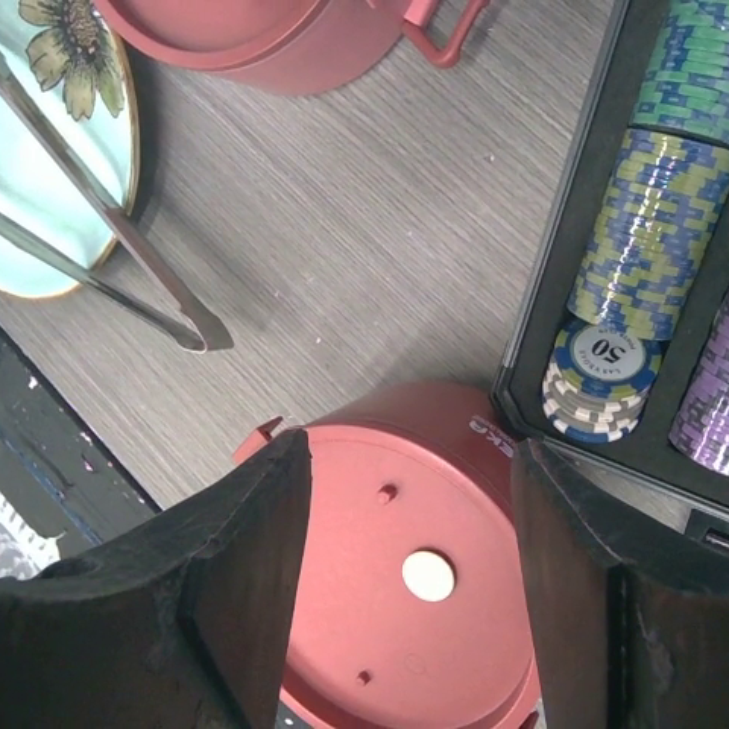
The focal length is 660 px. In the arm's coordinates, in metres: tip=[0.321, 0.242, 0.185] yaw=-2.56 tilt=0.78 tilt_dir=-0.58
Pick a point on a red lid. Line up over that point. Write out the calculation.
Red lid: pixel (199, 34)
Where the gripper would land: (527, 368)
Gap right in the picture ≈ -0.138 m
Gap up in the picture ≈ 0.136 m
Picture right, in the arm's axes = (cos(yaw), sin(yaw)) = (cos(-2.56), sin(-2.56)) = (-0.836, -0.549)
Picture up, in the arm's axes = (-sin(yaw), cos(yaw)) = (0.549, -0.836)
Move = gap right × picture right + gap up × picture up = -0.138 × (-0.836, -0.549) + 0.136 × (0.549, -0.836) = (0.190, -0.038) m
Goal = tip + move = (0.321, 0.242) + (0.190, -0.038) = (0.511, 0.204) m
Length of the move = √(0.190² + (-0.038)²) = 0.194 m
Lined up before the move (within 0.02 m)? 0.194 ≥ 0.02, so no
